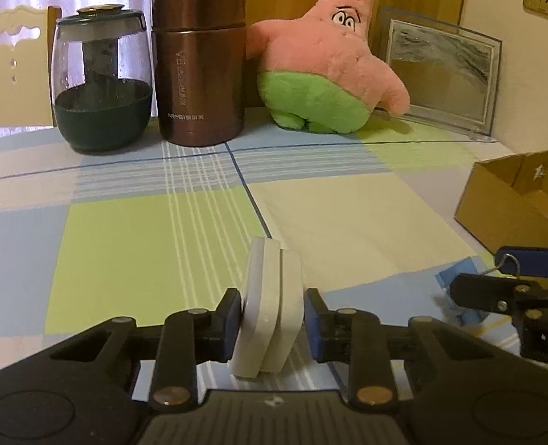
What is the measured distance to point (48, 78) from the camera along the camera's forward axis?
773 millimetres

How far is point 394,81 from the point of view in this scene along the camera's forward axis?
41.4 centimetres

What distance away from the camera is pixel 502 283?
143mm

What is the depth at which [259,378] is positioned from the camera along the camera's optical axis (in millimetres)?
182

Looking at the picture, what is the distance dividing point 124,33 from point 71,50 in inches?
2.43

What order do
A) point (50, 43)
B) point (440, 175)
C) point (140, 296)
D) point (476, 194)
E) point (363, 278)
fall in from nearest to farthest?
point (140, 296)
point (363, 278)
point (476, 194)
point (440, 175)
point (50, 43)

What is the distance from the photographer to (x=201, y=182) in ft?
1.103

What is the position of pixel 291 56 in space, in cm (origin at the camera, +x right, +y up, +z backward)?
(2.1, 19.6, -37.7)

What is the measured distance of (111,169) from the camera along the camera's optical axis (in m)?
0.340

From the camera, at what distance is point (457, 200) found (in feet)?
1.134

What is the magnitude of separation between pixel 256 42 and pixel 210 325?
38.8 cm

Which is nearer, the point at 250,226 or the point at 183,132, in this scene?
the point at 250,226

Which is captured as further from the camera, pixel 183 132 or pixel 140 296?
pixel 183 132

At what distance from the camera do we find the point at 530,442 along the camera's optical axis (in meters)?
0.039

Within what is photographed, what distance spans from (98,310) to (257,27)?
0.374 meters

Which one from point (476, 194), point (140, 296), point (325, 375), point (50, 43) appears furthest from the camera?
point (50, 43)

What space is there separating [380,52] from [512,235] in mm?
365

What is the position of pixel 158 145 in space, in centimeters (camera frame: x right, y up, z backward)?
(-13.7, 9.0, -39.0)

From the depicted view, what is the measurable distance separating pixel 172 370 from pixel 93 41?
0.361 m

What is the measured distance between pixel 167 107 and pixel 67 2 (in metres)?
1.031

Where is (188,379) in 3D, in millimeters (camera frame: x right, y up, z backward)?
(-18, -34, -68)

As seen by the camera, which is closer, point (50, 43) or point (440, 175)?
point (440, 175)

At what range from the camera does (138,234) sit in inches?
10.57
